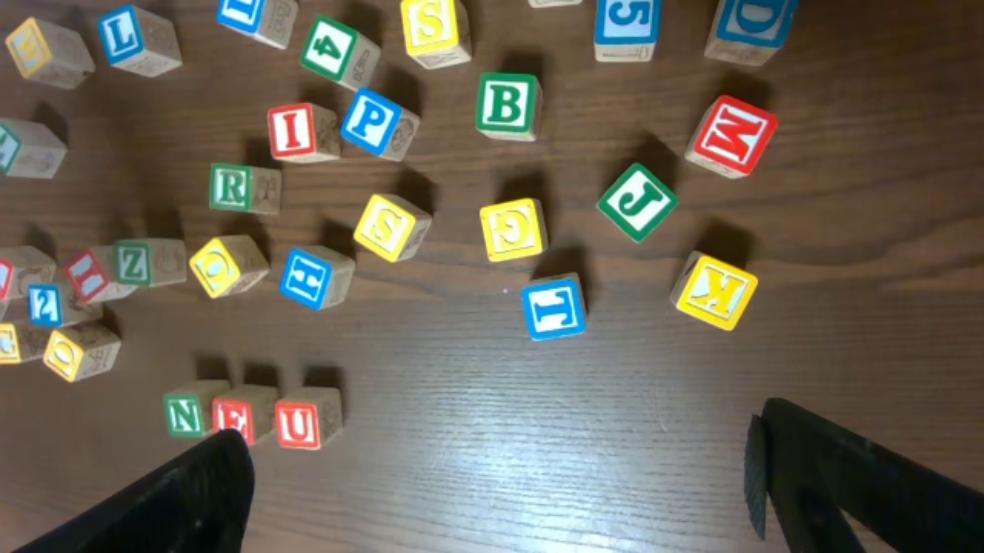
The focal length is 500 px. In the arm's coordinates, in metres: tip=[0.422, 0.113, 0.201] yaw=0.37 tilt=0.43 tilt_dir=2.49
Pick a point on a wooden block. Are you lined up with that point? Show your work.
Wooden block: pixel (394, 223)
Where the gripper would land: (566, 318)
Error right in the picture: about -0.098 m
Error up in the picture: about 0.050 m
Picture right, in the arm's axes = (cos(yaw), sin(yaw)) = (cos(0.37), sin(0.37)) = (0.932, 0.362)
Picture up, in the arm's axes = (-sin(yaw), cos(yaw)) = (-0.362, 0.932)
Move = error right * picture right + error up * picture up = -0.098 * (0.932, 0.362) + 0.050 * (-0.362, 0.932) = (-0.109, 0.011) m
Target = tip + move = (0.422, 0.113) + (-0.109, 0.011) = (0.313, 0.124) m
Distance to move = sqrt((-0.109)^2 + 0.011^2) = 0.110 m
Lined up (within 0.02 m)? 0.110 >= 0.02, so no
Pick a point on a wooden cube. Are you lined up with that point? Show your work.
Wooden cube: pixel (309, 409)
Where the gripper would land: (566, 318)
Error right in the picture: about -0.159 m
Error up in the picture: about -0.066 m
Picture right, in the arm's axes = (cos(yaw), sin(yaw)) = (cos(0.37), sin(0.37)) = (0.932, 0.362)
Picture up, in the arm's axes = (-sin(yaw), cos(yaw)) = (-0.362, 0.932)
Move = error right * picture right + error up * picture up = -0.159 * (0.932, 0.362) + (-0.066) * (-0.362, 0.932) = (-0.124, -0.119) m
Target = tip + move = (0.422, 0.113) + (-0.124, -0.119) = (0.298, -0.006) m
Distance to move = sqrt((-0.124)^2 + (-0.119)^2) = 0.172 m
Lined up (within 0.02 m)? 0.172 >= 0.02, so no
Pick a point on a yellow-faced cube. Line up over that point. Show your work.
Yellow-faced cube: pixel (514, 229)
Where the gripper would land: (566, 318)
Error right in the picture: about -0.028 m
Error up in the picture: about 0.046 m
Picture right, in the arm's axes = (cos(yaw), sin(yaw)) = (cos(0.37), sin(0.37)) = (0.932, 0.362)
Picture up, in the arm's axes = (-sin(yaw), cos(yaw)) = (-0.362, 0.932)
Move = error right * picture right + error up * picture up = -0.028 * (0.932, 0.362) + 0.046 * (-0.362, 0.932) = (-0.043, 0.033) m
Target = tip + move = (0.422, 0.113) + (-0.043, 0.033) = (0.379, 0.146) m
Distance to move = sqrt((-0.043)^2 + 0.033^2) = 0.054 m
Lined up already (within 0.02 m)? 0.054 >= 0.02, so no
